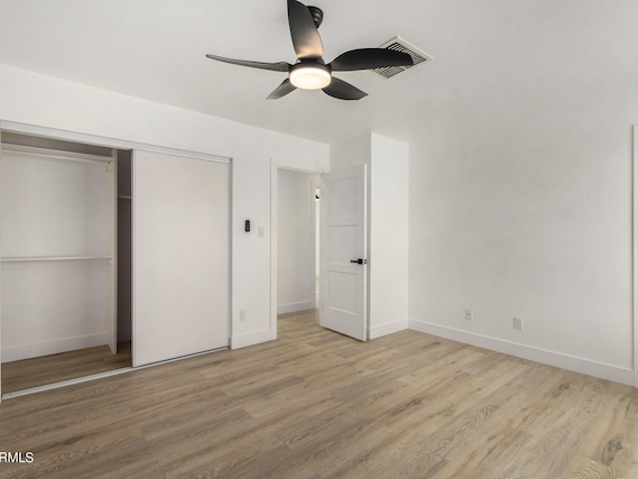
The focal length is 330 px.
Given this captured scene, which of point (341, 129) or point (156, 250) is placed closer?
point (156, 250)

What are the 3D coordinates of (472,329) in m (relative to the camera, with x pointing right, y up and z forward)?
(1.82, -1.07, 3.93)

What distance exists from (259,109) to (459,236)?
275 cm

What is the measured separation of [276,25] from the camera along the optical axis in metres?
2.02

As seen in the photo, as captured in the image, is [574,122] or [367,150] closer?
[574,122]

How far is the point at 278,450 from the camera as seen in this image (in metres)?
1.98

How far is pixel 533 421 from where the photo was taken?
2313 millimetres

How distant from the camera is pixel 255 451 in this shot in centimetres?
197

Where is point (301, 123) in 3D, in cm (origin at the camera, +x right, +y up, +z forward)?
(-21, 132, 377)

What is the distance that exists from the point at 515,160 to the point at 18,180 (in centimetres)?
525

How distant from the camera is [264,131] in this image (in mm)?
3963

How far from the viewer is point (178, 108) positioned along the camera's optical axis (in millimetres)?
3341

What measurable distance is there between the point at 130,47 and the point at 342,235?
292 cm

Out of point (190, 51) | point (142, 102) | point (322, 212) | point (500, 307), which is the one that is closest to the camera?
point (190, 51)

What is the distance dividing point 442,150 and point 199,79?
298 cm

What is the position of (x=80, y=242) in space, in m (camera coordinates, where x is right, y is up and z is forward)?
(-2.75, -0.04, 3.73)

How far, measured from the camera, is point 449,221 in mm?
4168

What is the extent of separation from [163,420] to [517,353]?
11.3ft

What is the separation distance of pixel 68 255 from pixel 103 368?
54.9 inches

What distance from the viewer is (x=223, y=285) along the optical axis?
3.70 metres

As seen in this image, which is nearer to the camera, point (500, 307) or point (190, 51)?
point (190, 51)

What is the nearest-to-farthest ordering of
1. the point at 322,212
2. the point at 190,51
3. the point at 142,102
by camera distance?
the point at 190,51, the point at 142,102, the point at 322,212

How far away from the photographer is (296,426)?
7.30 feet
